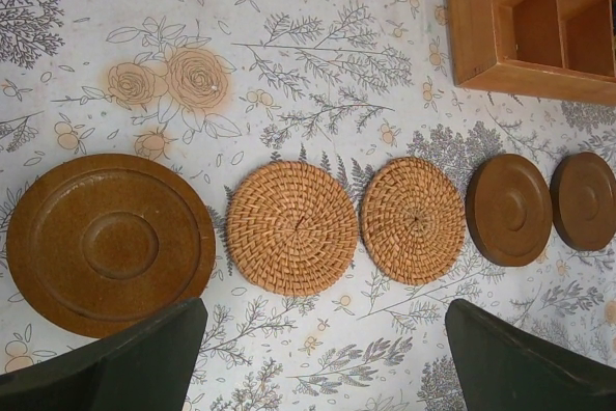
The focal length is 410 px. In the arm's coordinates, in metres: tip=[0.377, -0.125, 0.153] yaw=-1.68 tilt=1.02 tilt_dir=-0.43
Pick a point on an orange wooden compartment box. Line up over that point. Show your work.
Orange wooden compartment box: at (539, 47)
Spot straight below the gripper: (232, 293)
Error right in the picture: about 0.278 m
Error up in the picture: about 0.232 m
Picture right, in the arm's axes = (cos(yaw), sin(yaw)) = (cos(-1.68), sin(-1.68)) = (-0.109, -0.994)
Picture up, in the arm's axes = (-sin(yaw), cos(yaw)) = (0.994, -0.109)
Move = error right * picture right + error up * picture up = 0.278 * (-0.109, -0.994) + 0.232 * (0.994, -0.109) = (0.200, -0.302) m
New position = tip + move = (0.377, -0.125) + (0.200, -0.302) = (0.577, -0.427) m
Distance to move = sqrt(0.200^2 + (-0.302)^2) = 0.362 m
Already lined up (within 0.02 m)? 0.362 >= 0.02, so no
